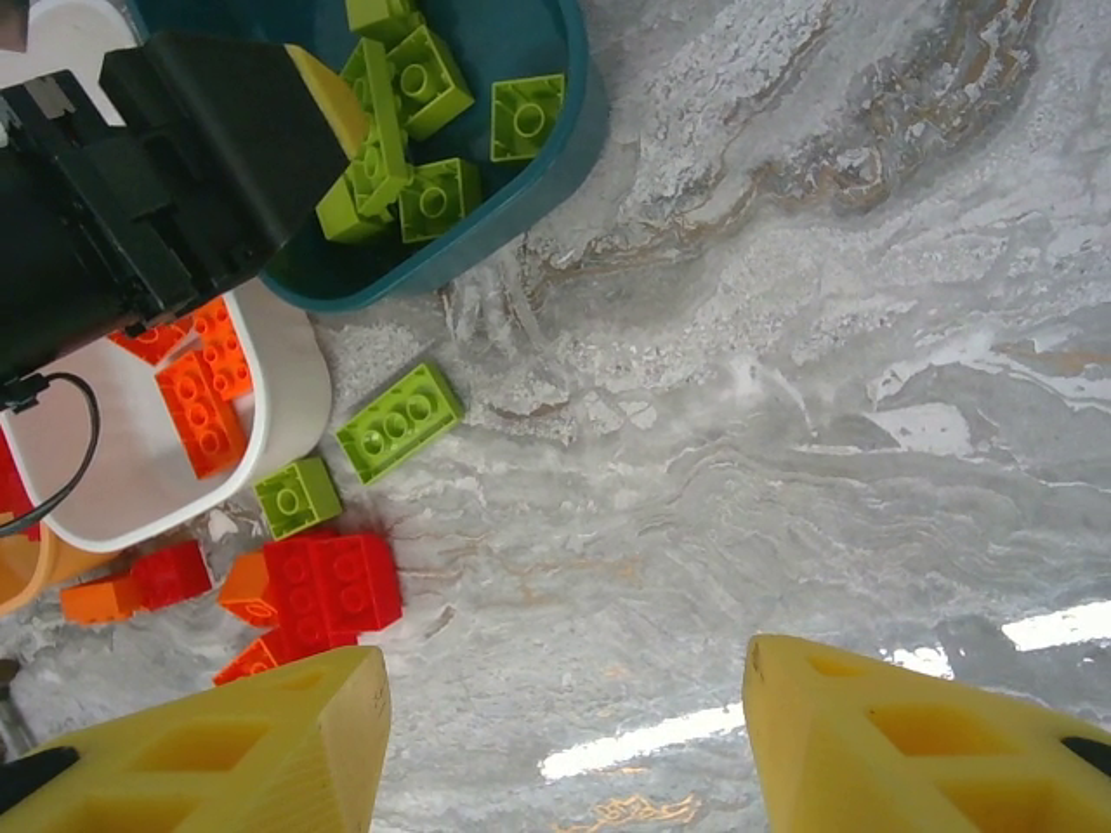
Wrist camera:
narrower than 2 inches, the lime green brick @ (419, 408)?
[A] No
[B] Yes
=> B
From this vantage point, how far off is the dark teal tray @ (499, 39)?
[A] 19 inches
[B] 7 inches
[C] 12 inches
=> C
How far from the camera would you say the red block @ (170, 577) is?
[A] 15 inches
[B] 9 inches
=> A
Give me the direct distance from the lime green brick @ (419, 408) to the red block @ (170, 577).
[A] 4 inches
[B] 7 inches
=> B
